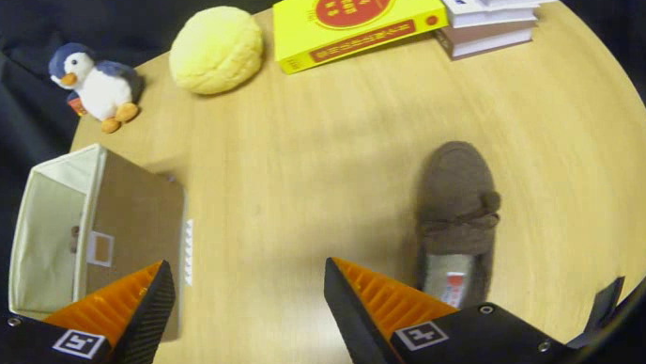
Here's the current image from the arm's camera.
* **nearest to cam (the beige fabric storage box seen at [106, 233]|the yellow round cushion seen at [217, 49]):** beige fabric storage box
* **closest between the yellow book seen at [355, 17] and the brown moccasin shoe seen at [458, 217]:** brown moccasin shoe
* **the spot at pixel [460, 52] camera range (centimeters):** 37
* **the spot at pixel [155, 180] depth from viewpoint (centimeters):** 36
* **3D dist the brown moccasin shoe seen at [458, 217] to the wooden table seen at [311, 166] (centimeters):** 20
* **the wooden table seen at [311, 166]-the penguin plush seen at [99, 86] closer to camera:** wooden table
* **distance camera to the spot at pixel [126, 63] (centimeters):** 72
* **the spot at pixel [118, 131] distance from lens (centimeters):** 54
